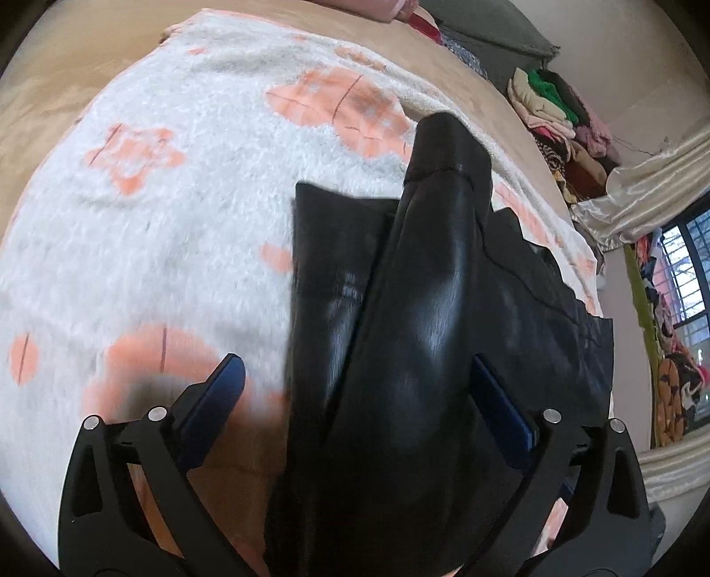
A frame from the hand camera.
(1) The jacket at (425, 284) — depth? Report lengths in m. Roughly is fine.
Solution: Roughly 0.09 m.
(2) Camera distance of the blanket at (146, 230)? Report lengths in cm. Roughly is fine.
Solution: Roughly 10 cm.
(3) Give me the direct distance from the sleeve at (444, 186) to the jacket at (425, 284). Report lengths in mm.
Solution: Roughly 42 mm.
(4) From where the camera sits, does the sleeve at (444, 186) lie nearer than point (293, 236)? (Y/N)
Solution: Y.
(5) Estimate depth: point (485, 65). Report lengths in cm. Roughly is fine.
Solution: Roughly 115 cm.
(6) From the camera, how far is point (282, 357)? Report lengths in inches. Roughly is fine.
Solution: Roughly 4 in.
